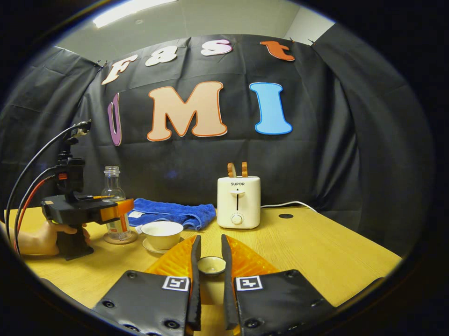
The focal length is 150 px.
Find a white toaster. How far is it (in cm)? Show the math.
Location: (238, 189)
Opposite edges: (217, 202), (260, 202)
Apparent span = 260 - 217 = 43 px
Actual span ≈ 12.7 cm
Depth = focal length * actual span / apparent span = 150 * 12.7 / 43 = 44.3 cm
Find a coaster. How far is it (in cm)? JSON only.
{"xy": [132, 238], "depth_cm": 31.3}
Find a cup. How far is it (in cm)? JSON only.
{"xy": [161, 231], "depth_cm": 30.1}
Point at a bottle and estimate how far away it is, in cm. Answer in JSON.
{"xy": [111, 190], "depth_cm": 29.3}
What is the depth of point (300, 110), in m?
0.55
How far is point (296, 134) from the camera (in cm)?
55.9
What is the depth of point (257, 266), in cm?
8.0
